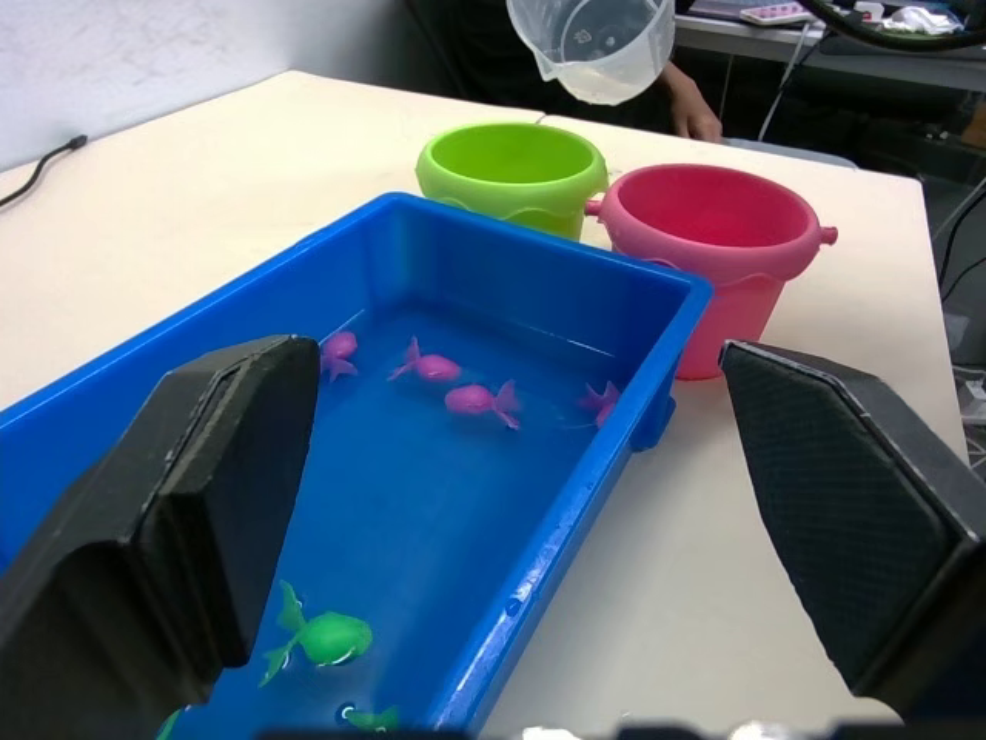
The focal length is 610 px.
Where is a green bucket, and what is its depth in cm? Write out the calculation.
Position in the image: (521, 162)
Opposite edges: (427, 145), (596, 193)
Span in the image = sqrt((596 - 427)**2 + (193 - 145)**2) = 176 px
Real span ~ 10.9 cm
Distance from the camera = focal length * real span / span in the image = 610 * 10.9 / 176 = 37.8 cm
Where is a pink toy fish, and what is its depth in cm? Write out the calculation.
Position in the image: (470, 400)
Opposite edges: (446, 405), (519, 405)
Span in the image = 519 - 446 = 73 px
Real span ~ 3.7 cm
Distance from the camera = focal length * real span / span in the image = 610 * 3.7 / 73 = 30.9 cm
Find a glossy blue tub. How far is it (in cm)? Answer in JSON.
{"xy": [439, 524], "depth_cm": 25.6}
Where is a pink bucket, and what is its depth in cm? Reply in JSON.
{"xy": [731, 227], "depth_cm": 36.6}
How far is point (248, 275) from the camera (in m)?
0.279
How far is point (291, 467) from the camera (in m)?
0.086
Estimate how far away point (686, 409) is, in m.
0.320
